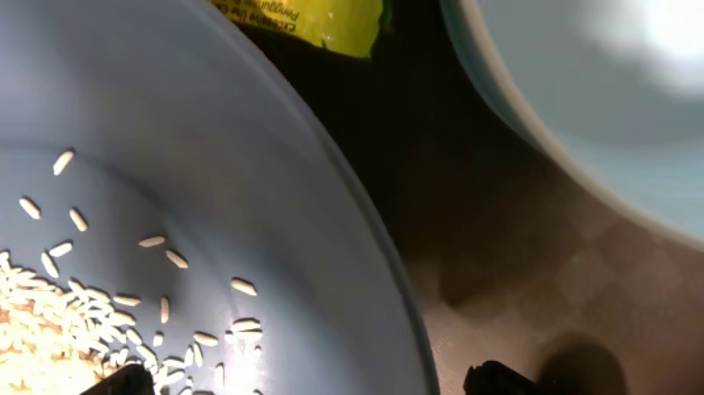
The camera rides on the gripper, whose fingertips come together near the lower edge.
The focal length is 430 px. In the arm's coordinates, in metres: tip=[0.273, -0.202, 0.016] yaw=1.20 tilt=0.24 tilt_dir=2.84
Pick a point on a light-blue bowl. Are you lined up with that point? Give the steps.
Light-blue bowl: at (633, 135)
Spot straight below the gripper: (305, 349)
Offset right in the image: about 0.076 m
Offset up in the image: about 0.056 m
Image right, in the arm's axes = (cos(yaw), sin(yaw)) = (cos(1.20), sin(1.20)) = (0.362, 0.932)
Image up, in the arm's axes = (-sin(yaw), cos(yaw)) = (-0.932, 0.362)
Move = offset right * image right + offset up * image up = 0.076 * (0.362, 0.932) + 0.056 * (-0.932, 0.362) = (-0.025, 0.091) m
Goal = tip + move = (0.273, -0.202) + (-0.025, 0.091) = (0.248, -0.111) m
Distance to move = sqrt((-0.025)^2 + 0.091^2) = 0.094 m
Lined up (within 0.02 m)? 0.094 >= 0.02, so no
